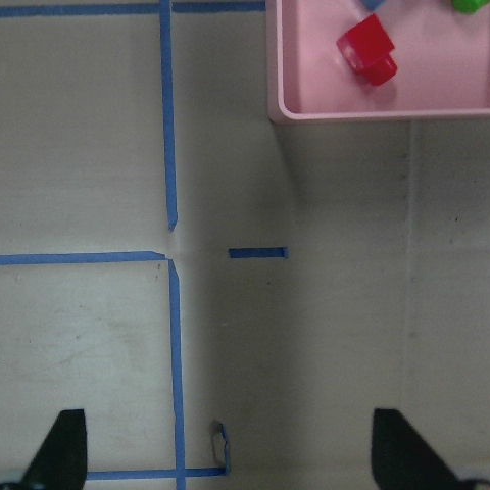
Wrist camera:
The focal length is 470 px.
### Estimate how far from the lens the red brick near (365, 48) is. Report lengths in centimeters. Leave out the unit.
42.3

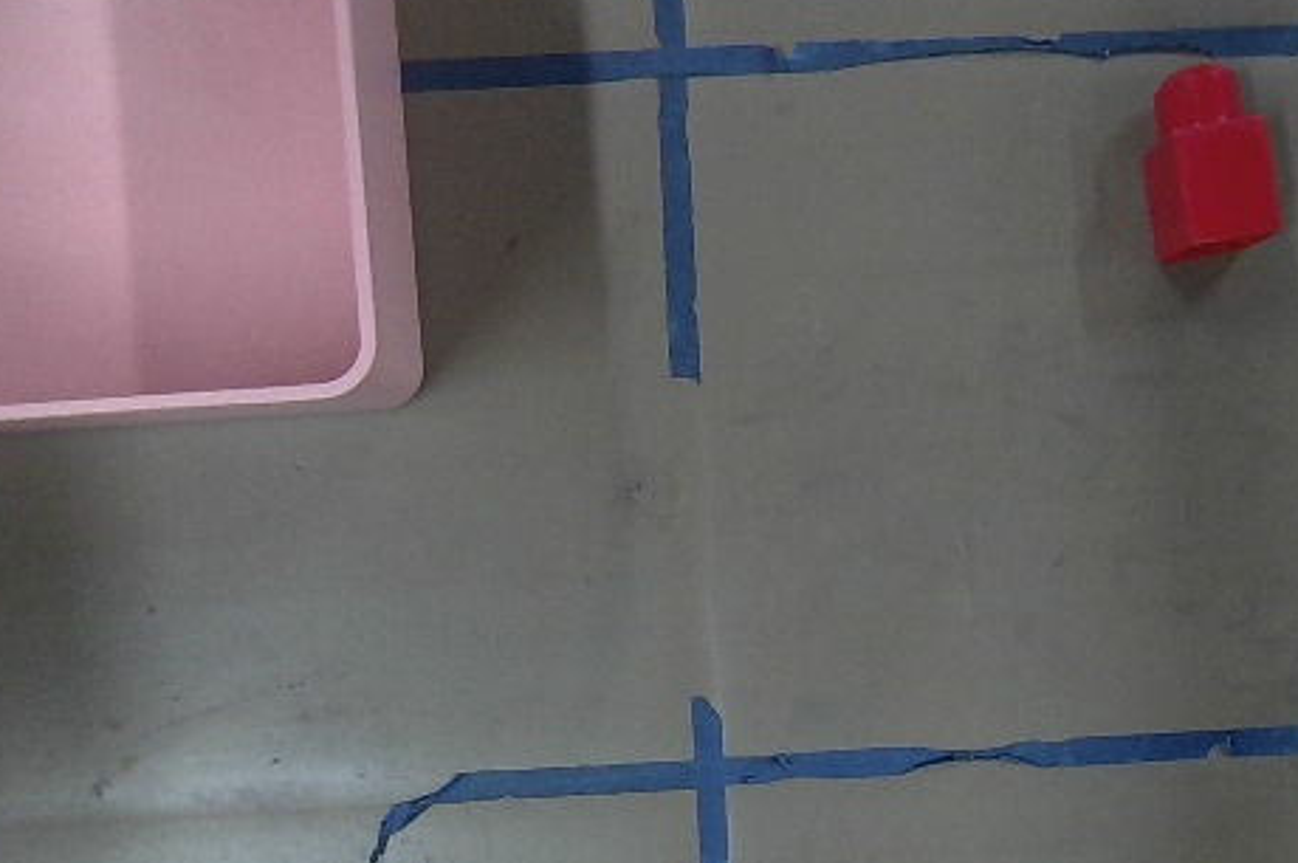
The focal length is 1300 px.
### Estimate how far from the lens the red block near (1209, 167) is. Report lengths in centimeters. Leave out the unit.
41.3

